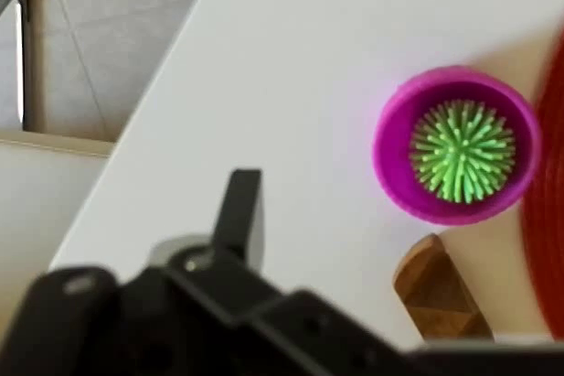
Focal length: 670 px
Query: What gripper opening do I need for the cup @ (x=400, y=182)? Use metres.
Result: 0.058m
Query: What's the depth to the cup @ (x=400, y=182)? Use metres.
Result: 0.246m
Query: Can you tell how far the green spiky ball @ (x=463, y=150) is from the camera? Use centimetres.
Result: 23.7cm
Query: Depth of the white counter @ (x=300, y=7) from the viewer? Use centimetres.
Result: 25.3cm
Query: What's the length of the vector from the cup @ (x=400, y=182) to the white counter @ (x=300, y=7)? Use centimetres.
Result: 7.6cm
